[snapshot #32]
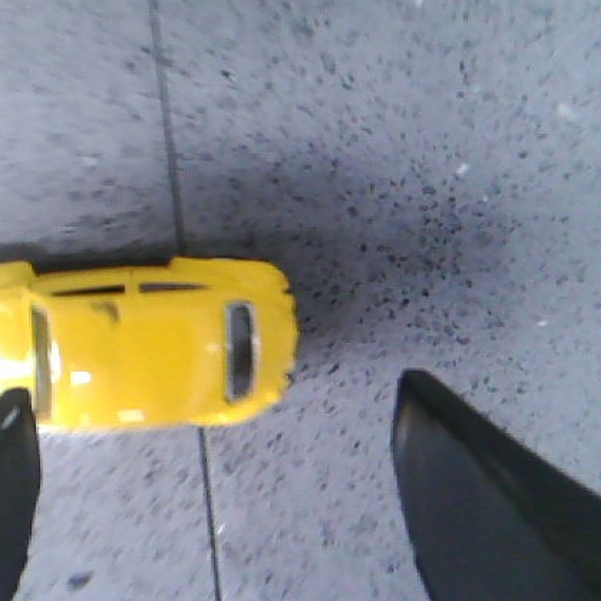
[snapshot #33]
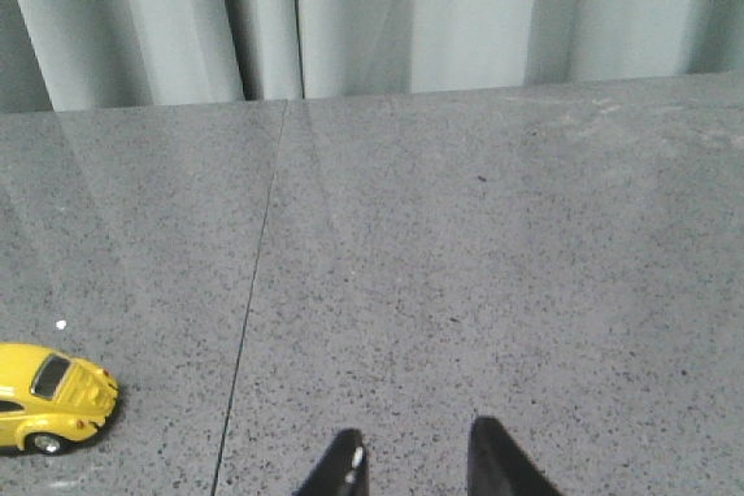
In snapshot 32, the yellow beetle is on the left.
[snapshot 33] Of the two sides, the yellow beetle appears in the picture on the left.
